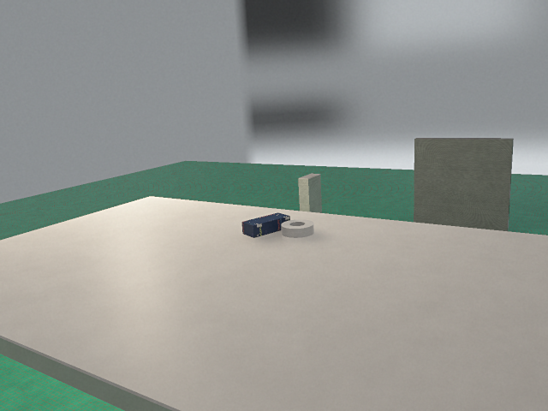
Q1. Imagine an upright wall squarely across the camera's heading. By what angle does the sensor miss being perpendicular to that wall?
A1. 76°

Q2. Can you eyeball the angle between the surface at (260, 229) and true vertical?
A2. 1°

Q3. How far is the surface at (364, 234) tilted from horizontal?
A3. 0°

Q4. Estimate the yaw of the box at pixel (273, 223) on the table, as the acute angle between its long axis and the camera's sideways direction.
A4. 37°

